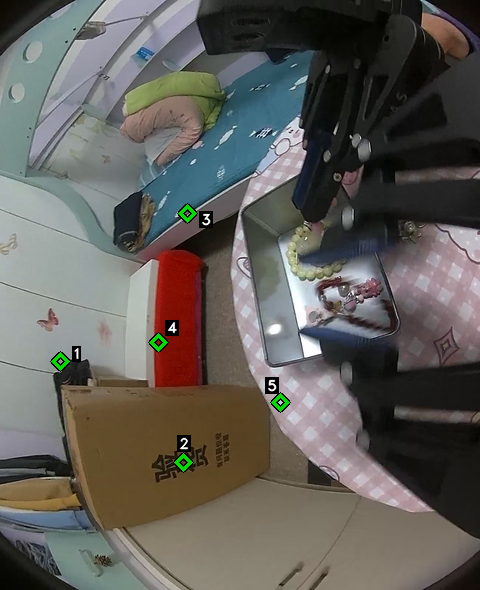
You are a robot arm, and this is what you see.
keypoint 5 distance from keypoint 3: 1002 millimeters
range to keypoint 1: 875 millimeters
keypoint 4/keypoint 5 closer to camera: keypoint 5
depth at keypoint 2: 582 millimeters
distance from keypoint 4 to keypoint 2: 602 millimeters
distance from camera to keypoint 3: 1020 millimeters
